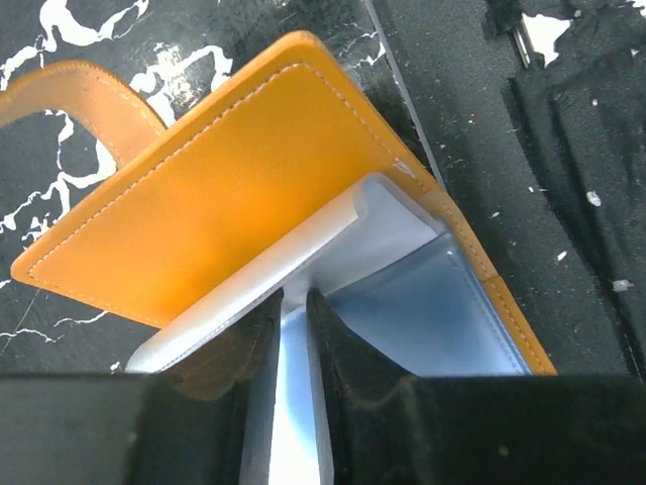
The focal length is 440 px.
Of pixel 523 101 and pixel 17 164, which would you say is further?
pixel 17 164

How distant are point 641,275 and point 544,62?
0.216 feet

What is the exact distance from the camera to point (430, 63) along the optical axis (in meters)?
0.13

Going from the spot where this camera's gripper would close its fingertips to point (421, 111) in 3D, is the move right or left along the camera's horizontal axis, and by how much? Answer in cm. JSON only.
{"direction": "right", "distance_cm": 4.0}

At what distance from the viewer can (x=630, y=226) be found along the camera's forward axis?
125mm

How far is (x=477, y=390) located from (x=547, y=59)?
0.12m

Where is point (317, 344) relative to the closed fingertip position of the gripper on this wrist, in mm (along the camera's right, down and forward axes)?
(10, 3, -53)

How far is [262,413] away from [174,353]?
42 mm

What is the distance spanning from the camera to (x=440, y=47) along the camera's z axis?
0.411 feet

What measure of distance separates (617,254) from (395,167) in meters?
0.07

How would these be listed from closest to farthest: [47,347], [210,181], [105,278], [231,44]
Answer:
[210,181]
[105,278]
[231,44]
[47,347]

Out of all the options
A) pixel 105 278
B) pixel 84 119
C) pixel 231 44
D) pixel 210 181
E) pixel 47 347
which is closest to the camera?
pixel 210 181

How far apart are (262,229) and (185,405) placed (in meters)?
0.07

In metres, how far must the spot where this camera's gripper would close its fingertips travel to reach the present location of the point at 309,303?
0.02

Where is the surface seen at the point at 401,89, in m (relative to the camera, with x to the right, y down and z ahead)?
(0.022, -0.044, 0.128)

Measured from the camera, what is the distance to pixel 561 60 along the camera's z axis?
0.12 meters

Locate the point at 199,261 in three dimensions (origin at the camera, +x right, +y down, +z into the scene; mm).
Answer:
(-34, 5, 118)

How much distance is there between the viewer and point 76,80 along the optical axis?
6.18 inches

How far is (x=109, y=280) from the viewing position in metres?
0.12

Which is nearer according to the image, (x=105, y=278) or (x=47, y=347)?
(x=105, y=278)

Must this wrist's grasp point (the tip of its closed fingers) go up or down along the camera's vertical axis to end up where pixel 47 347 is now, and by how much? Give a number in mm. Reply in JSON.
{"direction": "down", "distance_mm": 32}

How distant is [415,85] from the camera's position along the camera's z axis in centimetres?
13.0

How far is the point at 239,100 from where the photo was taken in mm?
82

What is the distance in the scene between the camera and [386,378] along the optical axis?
0.08 metres

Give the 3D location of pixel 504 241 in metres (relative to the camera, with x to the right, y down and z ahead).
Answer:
(0.056, 0.000, 0.137)

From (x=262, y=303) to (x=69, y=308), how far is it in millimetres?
124

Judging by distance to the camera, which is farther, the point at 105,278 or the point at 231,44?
the point at 231,44
